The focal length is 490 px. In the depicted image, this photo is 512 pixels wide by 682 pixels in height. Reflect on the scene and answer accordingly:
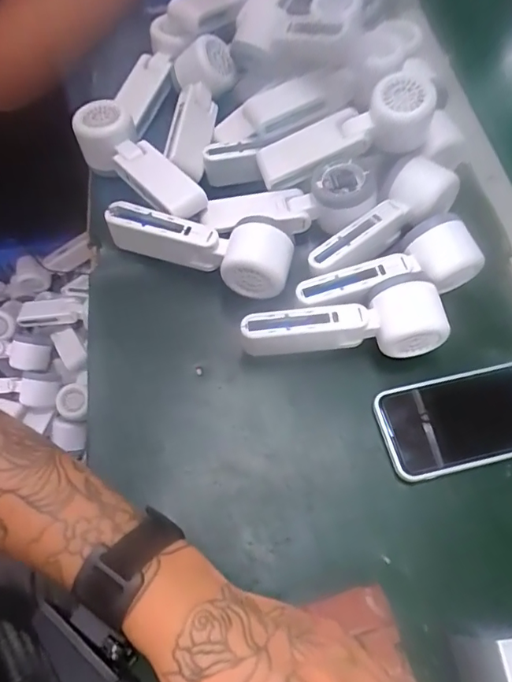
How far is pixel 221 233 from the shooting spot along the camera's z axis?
1.387 ft

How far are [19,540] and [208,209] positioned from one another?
0.976 feet

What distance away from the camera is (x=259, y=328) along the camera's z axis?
1.276ft

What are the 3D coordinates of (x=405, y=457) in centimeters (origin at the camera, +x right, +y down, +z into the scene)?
(11.5, 8.9, 37.7)

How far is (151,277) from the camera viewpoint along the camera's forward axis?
0.441m

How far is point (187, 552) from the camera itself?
0.285m

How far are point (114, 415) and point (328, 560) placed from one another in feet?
0.655

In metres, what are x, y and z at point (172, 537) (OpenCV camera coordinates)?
(-0.049, 0.116, 0.289)

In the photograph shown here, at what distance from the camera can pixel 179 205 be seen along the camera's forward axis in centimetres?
41.6

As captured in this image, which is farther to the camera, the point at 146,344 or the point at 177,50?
the point at 177,50

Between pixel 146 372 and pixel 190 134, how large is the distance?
9.05 inches

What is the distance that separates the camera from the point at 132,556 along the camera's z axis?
0.268m

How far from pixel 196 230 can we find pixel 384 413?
21.6 cm

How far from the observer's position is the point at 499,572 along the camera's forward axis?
350mm

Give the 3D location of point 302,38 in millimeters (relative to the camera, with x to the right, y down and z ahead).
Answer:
(42, -271, 438)

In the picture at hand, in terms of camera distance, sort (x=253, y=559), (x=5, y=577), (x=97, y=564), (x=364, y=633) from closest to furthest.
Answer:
(x=97, y=564), (x=364, y=633), (x=253, y=559), (x=5, y=577)

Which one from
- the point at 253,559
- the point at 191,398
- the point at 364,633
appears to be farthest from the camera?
the point at 191,398

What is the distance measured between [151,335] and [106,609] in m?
0.221

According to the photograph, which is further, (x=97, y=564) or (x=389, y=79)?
(x=389, y=79)

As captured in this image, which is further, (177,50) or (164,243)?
(177,50)

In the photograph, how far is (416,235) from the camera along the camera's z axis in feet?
1.386

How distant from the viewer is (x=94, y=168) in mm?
470

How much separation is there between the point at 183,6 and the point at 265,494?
0.434m
